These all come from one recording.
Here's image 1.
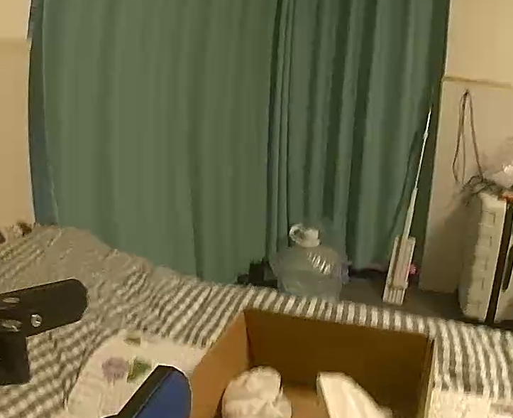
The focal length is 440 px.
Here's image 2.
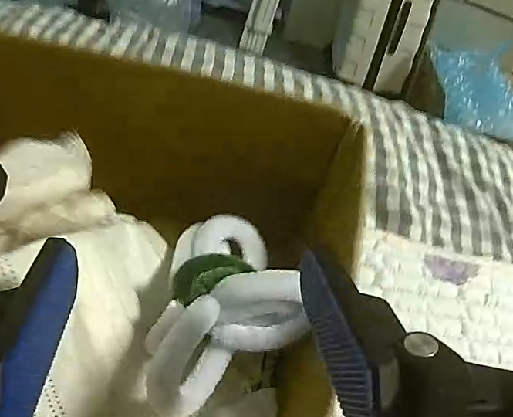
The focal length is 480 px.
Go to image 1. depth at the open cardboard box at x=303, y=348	0.49 m
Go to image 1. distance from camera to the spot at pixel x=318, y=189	2.49 m
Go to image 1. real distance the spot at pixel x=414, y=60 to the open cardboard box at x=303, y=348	2.04 m
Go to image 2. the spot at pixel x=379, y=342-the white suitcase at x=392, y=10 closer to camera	the spot at pixel x=379, y=342
